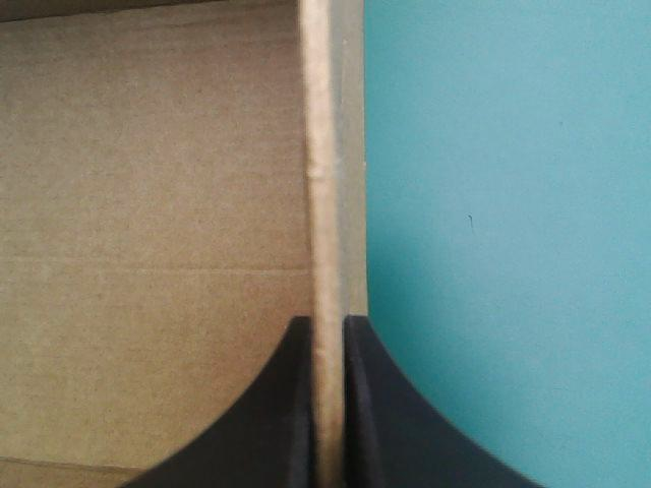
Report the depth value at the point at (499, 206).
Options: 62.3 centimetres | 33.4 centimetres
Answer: 33.4 centimetres
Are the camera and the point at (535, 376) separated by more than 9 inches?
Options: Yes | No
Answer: Yes
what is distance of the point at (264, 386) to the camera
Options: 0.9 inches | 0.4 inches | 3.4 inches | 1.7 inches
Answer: 3.4 inches
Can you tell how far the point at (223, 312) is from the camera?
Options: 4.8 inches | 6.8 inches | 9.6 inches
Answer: 6.8 inches
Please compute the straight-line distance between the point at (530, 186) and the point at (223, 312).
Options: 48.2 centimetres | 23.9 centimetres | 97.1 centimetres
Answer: 23.9 centimetres
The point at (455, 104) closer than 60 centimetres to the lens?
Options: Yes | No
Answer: Yes
